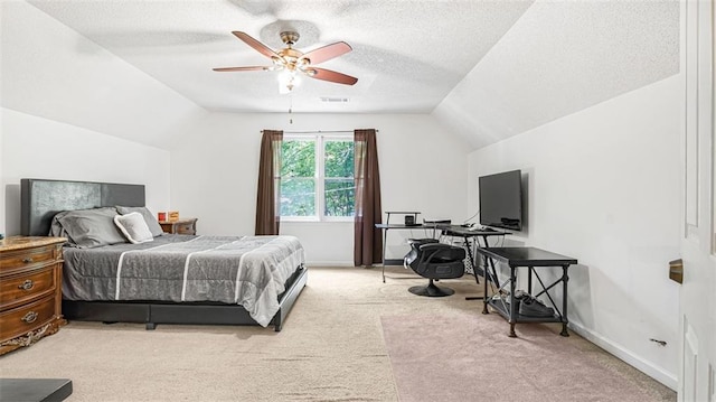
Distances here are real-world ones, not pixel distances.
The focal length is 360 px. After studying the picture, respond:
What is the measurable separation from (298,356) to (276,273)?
796 mm

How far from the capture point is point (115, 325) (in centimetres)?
331

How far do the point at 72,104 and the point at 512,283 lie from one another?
4650 millimetres

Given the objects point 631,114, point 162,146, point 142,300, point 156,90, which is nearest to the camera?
point 631,114

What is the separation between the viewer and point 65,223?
352 centimetres

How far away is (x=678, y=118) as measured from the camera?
219cm

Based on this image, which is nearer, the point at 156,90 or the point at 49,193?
the point at 49,193

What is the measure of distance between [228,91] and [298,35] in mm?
2130

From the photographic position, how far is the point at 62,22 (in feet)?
9.53

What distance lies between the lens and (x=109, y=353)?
2.75 meters

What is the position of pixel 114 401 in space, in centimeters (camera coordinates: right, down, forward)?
(-142, 117, 212)

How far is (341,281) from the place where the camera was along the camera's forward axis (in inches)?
198

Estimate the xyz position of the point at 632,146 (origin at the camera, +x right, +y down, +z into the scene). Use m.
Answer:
(1.94, -0.39, 2.56)

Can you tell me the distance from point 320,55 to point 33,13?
7.05 feet

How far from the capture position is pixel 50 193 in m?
3.56

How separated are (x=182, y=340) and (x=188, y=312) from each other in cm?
29

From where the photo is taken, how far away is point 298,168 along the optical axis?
20.5 feet

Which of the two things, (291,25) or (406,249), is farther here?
(406,249)

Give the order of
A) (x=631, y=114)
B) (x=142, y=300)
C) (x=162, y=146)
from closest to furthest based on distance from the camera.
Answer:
(x=631, y=114) < (x=142, y=300) < (x=162, y=146)

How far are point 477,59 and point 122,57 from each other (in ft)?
11.7

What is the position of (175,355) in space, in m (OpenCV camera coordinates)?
(-1.37, 1.16, 2.72)

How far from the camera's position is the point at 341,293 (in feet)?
14.4

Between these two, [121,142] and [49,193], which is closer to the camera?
[49,193]
